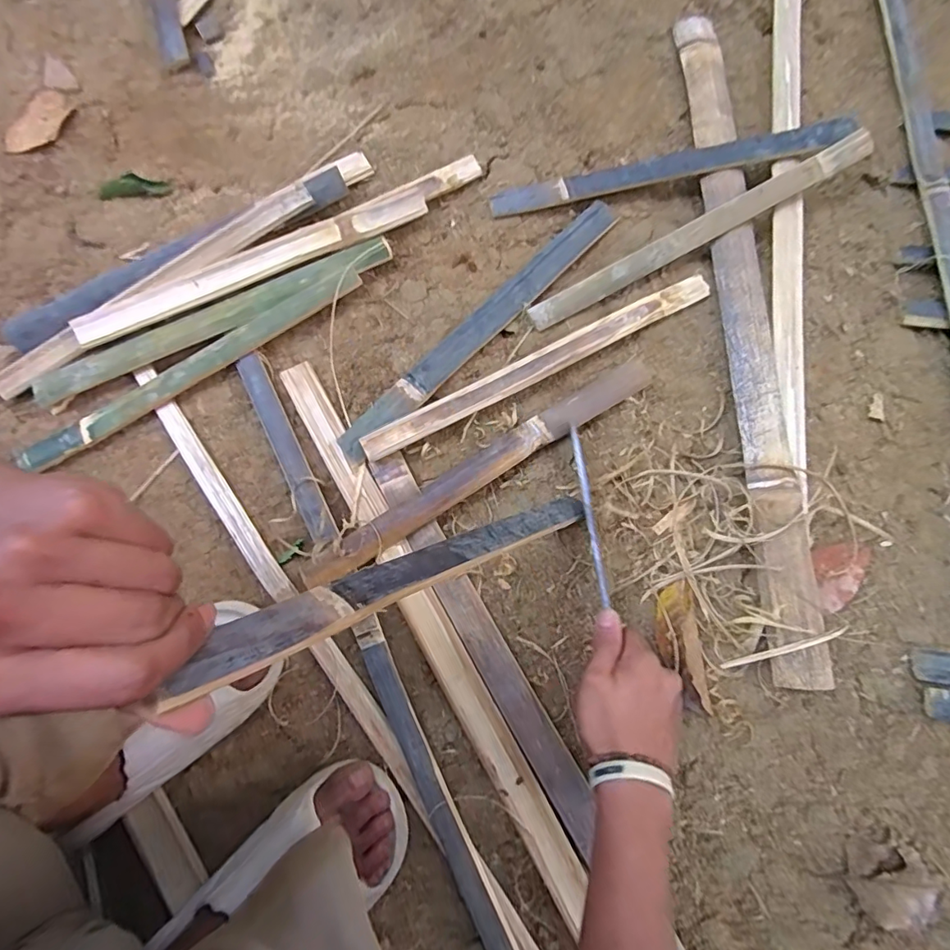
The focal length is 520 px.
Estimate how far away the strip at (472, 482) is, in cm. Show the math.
Edges: (304, 582), (644, 366)
Real size ≈ 40.1 cm
Size in the image = √((644 - 304)² + (582 - 366)²) = 403 px
Depth = focal length × real size / size in the image = 520 × 40.1 / 403 = 51.7 cm
